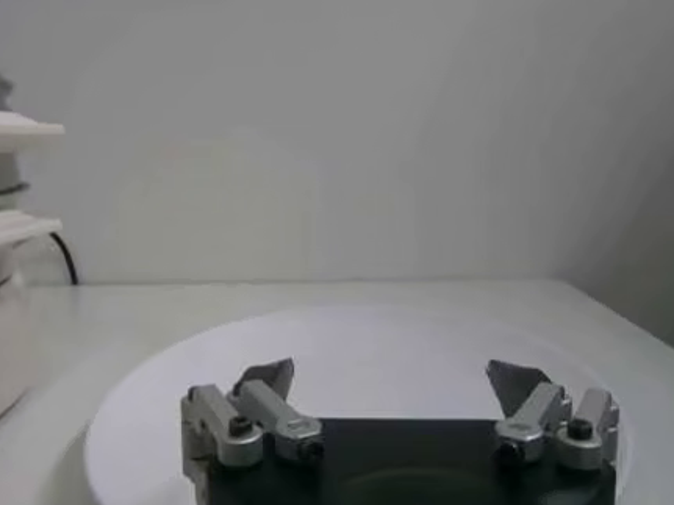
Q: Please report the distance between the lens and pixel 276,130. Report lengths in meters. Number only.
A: 0.615
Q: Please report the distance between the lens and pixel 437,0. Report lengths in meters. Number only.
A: 0.585
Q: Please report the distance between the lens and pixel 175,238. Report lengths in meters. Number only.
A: 0.640
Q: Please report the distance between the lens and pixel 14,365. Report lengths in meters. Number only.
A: 0.349
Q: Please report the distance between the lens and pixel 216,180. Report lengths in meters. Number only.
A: 0.626
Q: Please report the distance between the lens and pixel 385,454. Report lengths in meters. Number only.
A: 0.145
